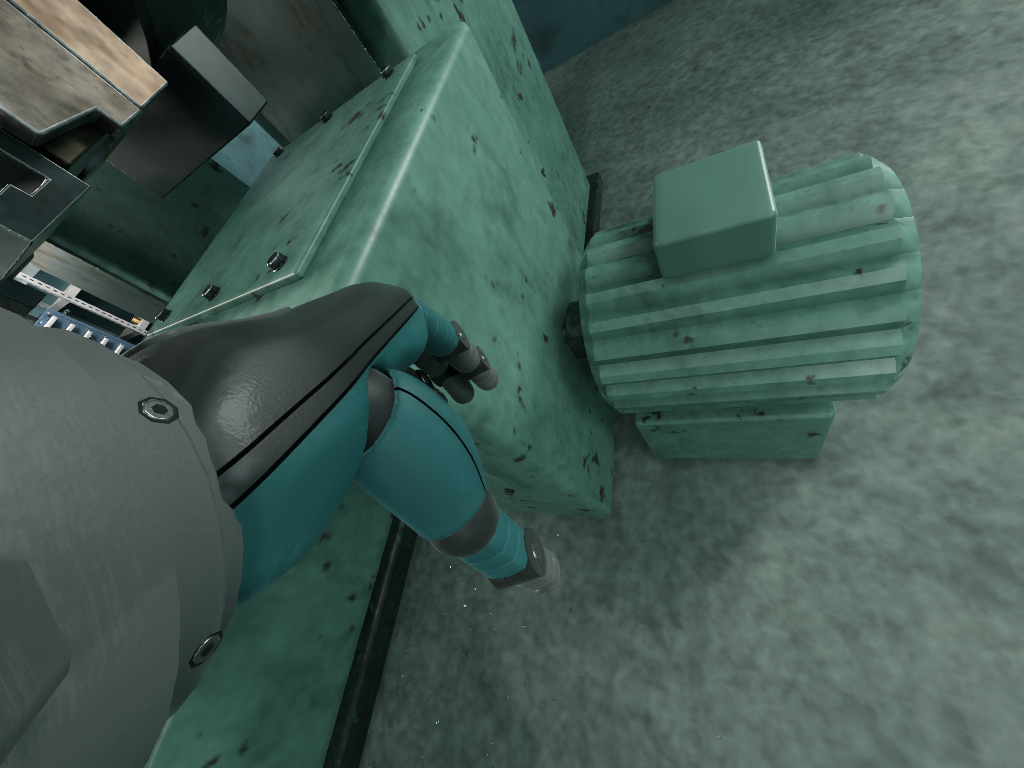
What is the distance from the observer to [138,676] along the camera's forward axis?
0.036 m

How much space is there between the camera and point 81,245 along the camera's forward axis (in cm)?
143.9

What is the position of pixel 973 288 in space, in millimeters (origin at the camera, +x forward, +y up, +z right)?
(925, 235, 1137)

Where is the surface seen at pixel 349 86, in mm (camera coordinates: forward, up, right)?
(763, 605, -331)

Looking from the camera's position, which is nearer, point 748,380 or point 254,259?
point 254,259

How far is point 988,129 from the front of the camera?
107.8 centimetres

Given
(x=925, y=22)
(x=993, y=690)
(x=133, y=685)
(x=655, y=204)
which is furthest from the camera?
(x=925, y=22)

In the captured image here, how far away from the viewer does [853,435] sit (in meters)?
0.906

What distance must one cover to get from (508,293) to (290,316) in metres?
0.612

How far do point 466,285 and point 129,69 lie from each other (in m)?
0.370

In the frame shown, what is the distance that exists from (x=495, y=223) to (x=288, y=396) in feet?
2.164

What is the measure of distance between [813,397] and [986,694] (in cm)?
61.5

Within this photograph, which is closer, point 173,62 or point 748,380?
point 173,62

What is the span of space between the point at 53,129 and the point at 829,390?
914 mm

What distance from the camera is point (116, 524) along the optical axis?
3.5cm

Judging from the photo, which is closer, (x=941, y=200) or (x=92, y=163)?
(x=92, y=163)

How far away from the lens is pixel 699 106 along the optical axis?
173.9 cm

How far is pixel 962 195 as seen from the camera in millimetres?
1032

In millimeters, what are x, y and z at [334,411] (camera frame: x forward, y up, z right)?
(68, -5, -32)

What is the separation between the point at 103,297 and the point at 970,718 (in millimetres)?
3032

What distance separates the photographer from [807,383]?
582mm

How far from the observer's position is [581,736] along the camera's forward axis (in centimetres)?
89.3

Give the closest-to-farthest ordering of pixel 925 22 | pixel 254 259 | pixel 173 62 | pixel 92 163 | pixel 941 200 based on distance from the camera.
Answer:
pixel 173 62
pixel 92 163
pixel 254 259
pixel 941 200
pixel 925 22
